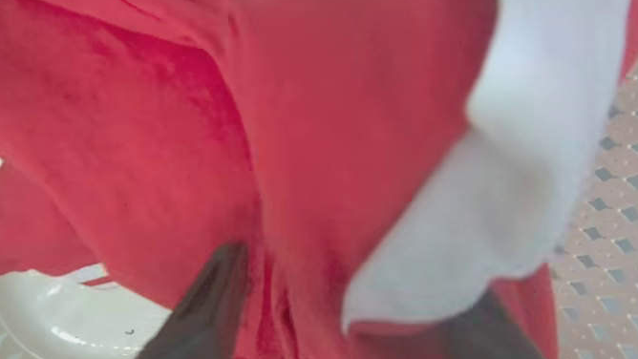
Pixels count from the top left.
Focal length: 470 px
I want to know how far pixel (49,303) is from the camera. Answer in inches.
about 7.8 inches

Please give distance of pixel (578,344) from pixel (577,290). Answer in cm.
about 2.5 centimeters

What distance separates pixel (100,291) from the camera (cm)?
about 20.2 centimeters

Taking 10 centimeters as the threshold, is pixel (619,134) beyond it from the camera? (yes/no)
yes

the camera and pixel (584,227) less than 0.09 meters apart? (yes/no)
no

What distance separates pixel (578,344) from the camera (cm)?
about 20.2 centimeters

